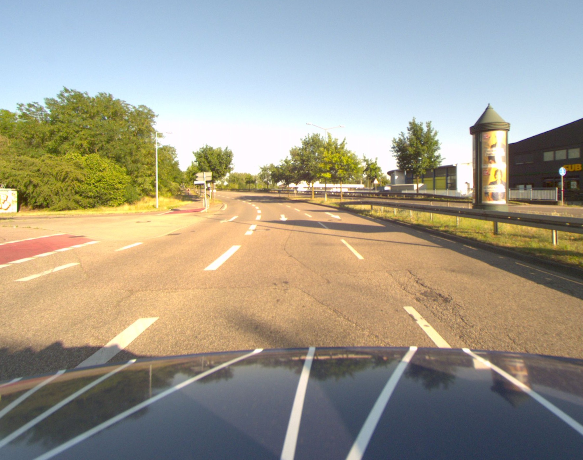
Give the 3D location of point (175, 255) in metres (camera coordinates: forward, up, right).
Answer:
(8.95, -0.69, -3.27)

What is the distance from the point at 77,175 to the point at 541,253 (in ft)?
114

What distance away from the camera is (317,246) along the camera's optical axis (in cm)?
962

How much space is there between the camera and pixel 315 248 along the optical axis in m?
9.31

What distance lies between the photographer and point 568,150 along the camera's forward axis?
2815 cm

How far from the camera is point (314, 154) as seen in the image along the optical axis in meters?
41.8

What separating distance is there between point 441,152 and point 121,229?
3338 centimetres

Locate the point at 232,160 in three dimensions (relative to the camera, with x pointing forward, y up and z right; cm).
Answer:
(4033, 943, -779)

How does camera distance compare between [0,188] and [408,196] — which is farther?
[408,196]

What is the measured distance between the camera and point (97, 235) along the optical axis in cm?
1349

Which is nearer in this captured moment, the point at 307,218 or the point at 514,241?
the point at 514,241

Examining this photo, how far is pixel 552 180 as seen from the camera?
29.9 metres

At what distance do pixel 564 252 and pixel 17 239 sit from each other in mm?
17673

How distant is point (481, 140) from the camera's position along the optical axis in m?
13.2

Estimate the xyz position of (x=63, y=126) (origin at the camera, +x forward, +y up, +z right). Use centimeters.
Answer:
(3830, 1302, -2818)

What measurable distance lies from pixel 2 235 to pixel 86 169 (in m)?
19.3

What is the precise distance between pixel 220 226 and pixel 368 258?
1015 cm

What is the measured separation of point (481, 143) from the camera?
13.3 metres

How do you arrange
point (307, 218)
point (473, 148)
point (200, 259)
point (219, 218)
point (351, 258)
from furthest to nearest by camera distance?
point (219, 218)
point (307, 218)
point (473, 148)
point (200, 259)
point (351, 258)

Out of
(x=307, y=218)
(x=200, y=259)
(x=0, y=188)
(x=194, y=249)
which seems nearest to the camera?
(x=200, y=259)

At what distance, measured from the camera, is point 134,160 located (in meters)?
38.5

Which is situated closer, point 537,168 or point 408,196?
point 537,168

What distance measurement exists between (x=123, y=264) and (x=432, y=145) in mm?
35800
